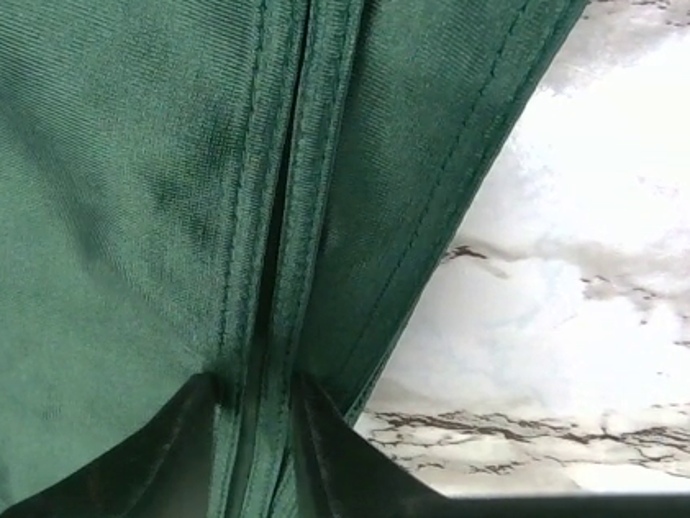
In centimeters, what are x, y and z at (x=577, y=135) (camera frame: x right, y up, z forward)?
(3.6, 1.9, 10.5)

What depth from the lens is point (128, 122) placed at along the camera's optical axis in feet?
0.38

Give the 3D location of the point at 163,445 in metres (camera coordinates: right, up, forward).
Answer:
(-0.029, -0.029, 0.097)

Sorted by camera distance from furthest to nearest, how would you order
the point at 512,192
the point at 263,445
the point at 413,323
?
the point at 263,445
the point at 413,323
the point at 512,192

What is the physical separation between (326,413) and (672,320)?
0.215ft

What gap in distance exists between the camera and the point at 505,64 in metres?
0.10

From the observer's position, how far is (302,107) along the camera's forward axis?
0.10 metres

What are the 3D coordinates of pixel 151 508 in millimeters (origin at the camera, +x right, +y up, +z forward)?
(-24, -30, 74)

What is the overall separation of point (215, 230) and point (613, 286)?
7.4cm

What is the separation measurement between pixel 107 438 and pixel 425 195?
0.12 meters

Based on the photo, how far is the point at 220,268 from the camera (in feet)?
0.42

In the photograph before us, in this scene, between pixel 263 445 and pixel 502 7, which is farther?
pixel 263 445

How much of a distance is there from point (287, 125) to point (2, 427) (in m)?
0.14

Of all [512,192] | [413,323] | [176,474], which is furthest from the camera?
[413,323]

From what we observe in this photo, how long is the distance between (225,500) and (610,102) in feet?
0.44

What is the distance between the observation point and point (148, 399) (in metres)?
0.16

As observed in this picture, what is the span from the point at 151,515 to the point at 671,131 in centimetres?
9.2

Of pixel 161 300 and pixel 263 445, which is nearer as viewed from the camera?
pixel 161 300

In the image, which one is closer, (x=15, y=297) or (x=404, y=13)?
(x=404, y=13)

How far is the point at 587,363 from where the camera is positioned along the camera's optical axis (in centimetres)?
13.2

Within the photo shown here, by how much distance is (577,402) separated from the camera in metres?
0.14

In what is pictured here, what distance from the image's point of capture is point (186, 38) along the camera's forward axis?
0.10 metres

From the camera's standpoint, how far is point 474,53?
9.7 centimetres
